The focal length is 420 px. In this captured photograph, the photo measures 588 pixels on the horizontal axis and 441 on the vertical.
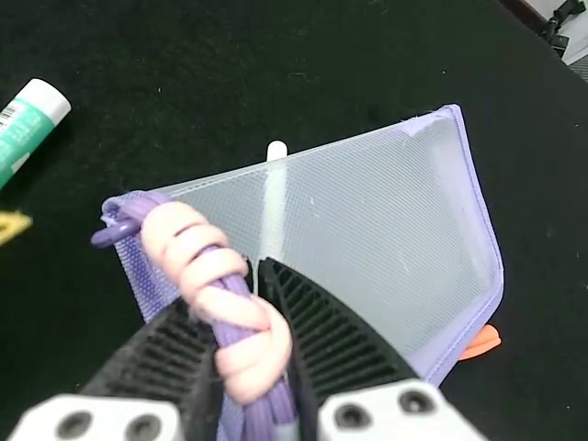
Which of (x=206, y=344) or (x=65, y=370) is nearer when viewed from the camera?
(x=206, y=344)

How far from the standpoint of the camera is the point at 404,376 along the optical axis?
83mm

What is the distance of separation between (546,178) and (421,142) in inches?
4.43

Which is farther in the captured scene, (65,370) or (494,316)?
(494,316)

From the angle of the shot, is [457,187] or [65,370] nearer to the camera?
[65,370]

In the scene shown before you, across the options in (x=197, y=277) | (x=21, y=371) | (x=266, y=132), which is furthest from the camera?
(x=266, y=132)

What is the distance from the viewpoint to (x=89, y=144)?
0.212 meters

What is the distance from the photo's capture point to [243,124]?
0.797ft

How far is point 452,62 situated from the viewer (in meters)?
0.314

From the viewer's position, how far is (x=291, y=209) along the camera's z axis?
0.218 m

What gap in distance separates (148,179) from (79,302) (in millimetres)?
68

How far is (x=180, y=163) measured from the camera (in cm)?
22.4

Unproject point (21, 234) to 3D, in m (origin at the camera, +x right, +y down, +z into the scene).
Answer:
(-0.122, 0.008, 0.190)

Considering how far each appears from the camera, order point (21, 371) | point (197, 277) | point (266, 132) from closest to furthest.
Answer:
point (197, 277) → point (21, 371) → point (266, 132)

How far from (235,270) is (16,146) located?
151mm

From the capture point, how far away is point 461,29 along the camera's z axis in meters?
0.328

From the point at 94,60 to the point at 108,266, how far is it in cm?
11.4

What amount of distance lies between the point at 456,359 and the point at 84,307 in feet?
0.648

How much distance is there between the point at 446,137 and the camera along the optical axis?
0.939 feet

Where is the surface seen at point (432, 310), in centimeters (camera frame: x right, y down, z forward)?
(8.3, 5.4, 24.2)

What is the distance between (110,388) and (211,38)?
8.89 inches

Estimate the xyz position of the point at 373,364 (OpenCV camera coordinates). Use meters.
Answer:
(0.018, 0.031, 0.088)

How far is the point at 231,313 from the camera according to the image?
0.085 metres
